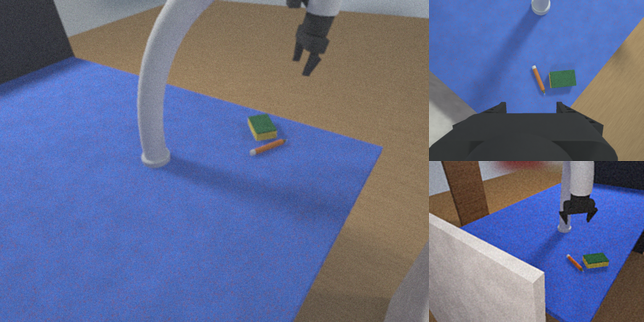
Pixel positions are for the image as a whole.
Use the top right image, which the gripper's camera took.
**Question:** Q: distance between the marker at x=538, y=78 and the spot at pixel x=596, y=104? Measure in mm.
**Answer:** Roughly 1117 mm

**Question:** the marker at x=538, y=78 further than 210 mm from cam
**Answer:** Yes

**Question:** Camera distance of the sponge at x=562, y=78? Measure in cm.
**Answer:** Roughly 38.5 cm

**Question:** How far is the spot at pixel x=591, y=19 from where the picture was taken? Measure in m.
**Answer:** Roughly 0.446 m

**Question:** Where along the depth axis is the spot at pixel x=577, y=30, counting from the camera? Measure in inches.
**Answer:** Roughly 17.3 in

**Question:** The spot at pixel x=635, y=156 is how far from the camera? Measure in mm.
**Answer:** Roughly 1128 mm

